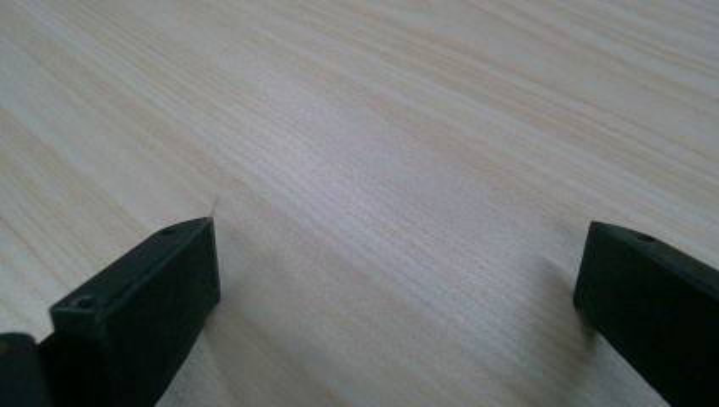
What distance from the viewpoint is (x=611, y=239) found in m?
0.07

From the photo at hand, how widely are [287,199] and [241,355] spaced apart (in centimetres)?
4.4

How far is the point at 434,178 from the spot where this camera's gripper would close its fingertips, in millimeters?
20

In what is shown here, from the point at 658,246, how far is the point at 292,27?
0.14 meters

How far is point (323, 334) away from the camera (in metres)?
0.09

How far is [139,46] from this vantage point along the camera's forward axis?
140 mm

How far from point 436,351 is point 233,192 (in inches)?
2.86

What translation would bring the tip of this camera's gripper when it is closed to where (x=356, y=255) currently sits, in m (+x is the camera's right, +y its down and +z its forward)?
(-0.009, 0.008, -0.010)

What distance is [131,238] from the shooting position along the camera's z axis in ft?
0.34

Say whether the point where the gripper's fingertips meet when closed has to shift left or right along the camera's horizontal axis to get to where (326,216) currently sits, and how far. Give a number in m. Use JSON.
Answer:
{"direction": "left", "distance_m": 0.018}

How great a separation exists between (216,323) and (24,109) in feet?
0.35

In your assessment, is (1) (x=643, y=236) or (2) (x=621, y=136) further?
(2) (x=621, y=136)

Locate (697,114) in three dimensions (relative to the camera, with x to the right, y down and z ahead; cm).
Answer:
(11.5, -3.0, 12.4)

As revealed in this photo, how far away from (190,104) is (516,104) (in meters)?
0.11

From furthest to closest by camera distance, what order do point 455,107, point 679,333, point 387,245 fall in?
point 455,107, point 387,245, point 679,333

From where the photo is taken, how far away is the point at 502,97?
12.8 centimetres

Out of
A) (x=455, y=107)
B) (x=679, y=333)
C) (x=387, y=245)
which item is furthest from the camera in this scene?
(x=455, y=107)

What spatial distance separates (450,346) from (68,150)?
5.14 inches

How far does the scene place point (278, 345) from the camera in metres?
0.09

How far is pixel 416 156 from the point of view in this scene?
11.7 cm

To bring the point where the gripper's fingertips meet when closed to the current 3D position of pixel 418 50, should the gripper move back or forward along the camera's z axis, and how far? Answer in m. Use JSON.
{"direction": "forward", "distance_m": 0.027}

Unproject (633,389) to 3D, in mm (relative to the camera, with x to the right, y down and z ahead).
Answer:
(65, 44, 87)

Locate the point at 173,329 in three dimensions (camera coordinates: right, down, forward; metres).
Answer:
(-0.033, 0.023, 0.066)

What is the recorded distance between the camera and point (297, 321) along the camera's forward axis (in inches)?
3.70

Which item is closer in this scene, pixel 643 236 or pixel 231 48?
pixel 643 236

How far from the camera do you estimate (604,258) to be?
0.07 m
